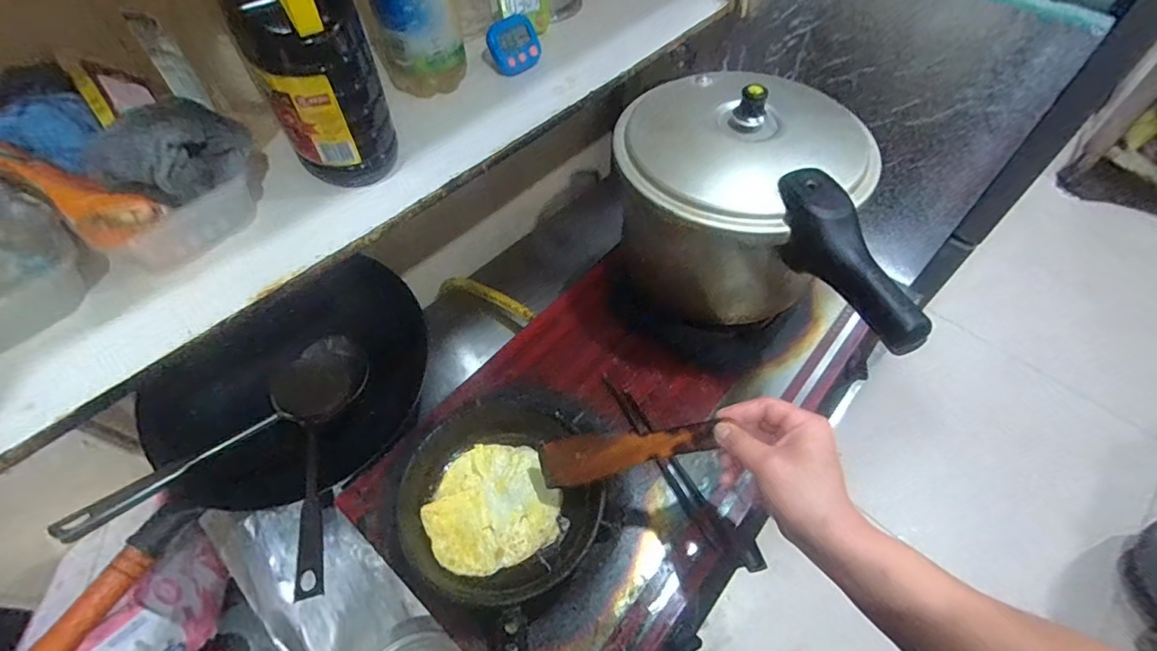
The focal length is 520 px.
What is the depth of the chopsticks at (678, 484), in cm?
62.7
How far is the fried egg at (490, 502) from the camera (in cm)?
54.9
